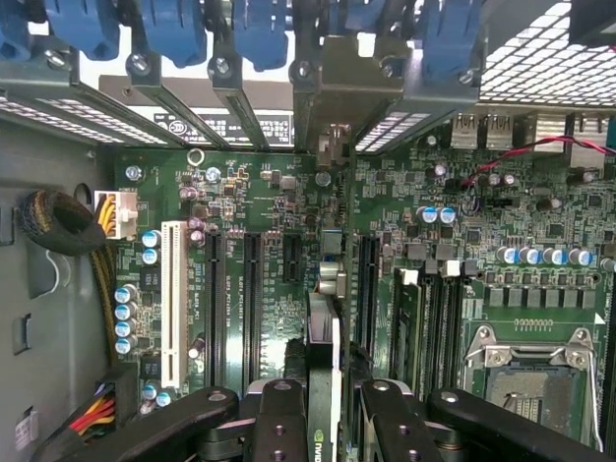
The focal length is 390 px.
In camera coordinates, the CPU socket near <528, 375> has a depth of 8 inches.
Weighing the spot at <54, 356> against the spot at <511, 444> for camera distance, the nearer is the spot at <511, 444>.
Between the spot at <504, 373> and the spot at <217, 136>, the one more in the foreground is the spot at <217, 136>.
